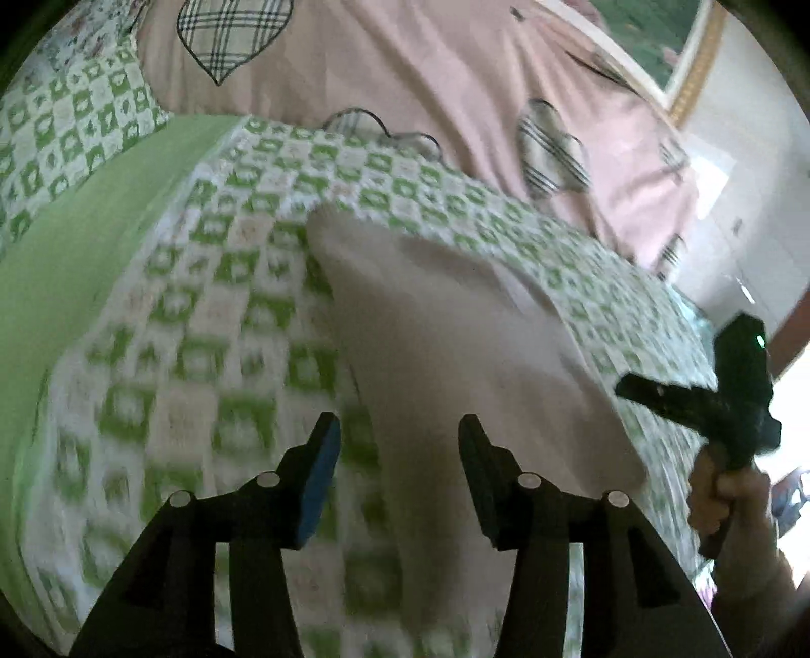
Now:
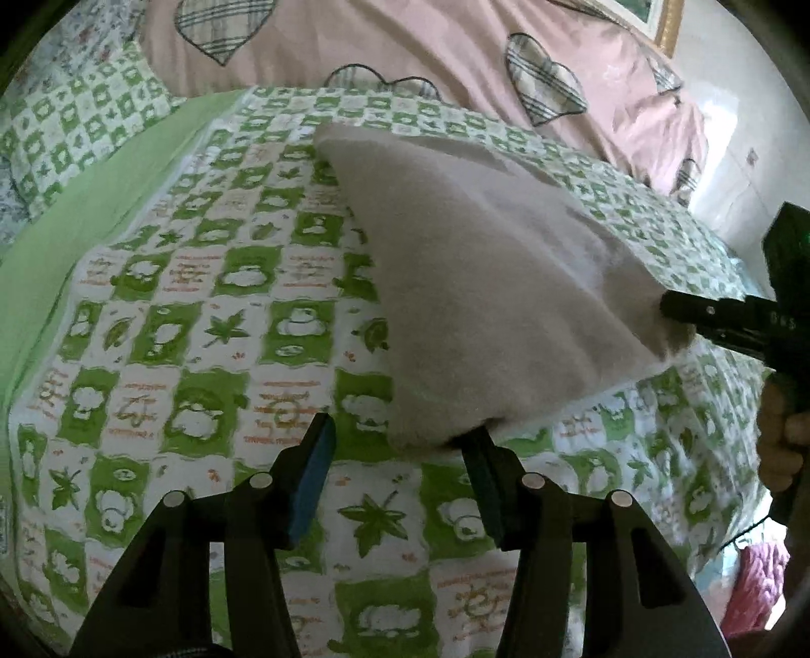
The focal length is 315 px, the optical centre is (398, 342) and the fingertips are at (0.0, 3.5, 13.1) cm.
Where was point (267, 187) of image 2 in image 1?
[253, 288]
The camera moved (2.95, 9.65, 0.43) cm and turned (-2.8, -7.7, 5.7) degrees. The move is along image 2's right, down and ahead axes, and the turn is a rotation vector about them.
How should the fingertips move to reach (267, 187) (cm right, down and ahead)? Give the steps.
In image 1: (253, 288)
Lens distortion: too large to triangulate
Estimated depth: about 24.2 cm
Right of the camera: about -11.9 cm
Down from the camera: about -14.0 cm
Offset = (right, down, depth) - fingertips = (-11.9, -14.0, 24.2) - (0.0, 3.5, 13.1) = (-11.9, -17.5, 11.1) cm
Would closing now pinch that exact spot? no
